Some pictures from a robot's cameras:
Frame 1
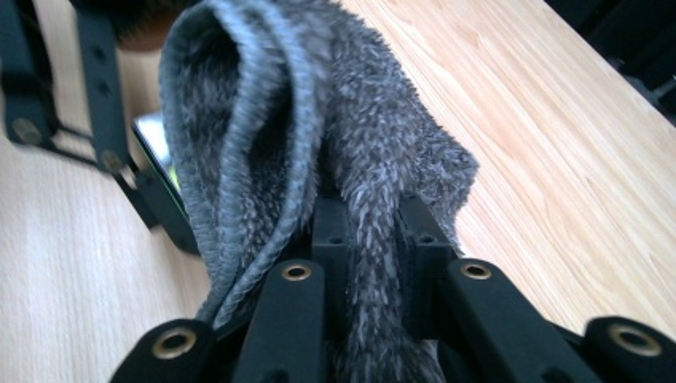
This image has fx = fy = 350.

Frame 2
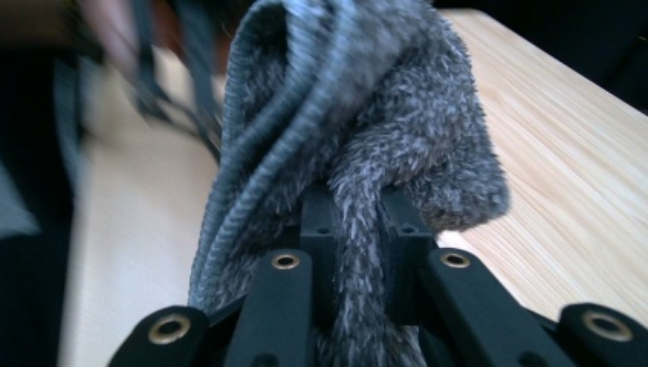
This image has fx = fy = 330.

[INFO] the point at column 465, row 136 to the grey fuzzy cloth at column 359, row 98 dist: 4 centimeters.
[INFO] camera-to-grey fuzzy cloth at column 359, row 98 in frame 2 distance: 8 centimeters.
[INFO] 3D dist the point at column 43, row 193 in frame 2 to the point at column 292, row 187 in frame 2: 44 centimeters.
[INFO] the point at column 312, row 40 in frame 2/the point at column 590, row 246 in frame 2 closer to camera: The point at column 312, row 40 in frame 2.
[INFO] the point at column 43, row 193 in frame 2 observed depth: 39 centimeters.
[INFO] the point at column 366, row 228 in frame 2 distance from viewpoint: 8 centimeters.
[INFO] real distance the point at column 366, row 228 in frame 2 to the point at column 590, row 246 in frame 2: 27 centimeters.
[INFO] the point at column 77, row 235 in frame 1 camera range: 18 centimeters.
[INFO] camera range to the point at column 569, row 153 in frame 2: 34 centimeters.
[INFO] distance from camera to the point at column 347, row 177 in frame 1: 9 centimeters.
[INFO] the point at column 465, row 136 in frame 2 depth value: 10 centimeters.
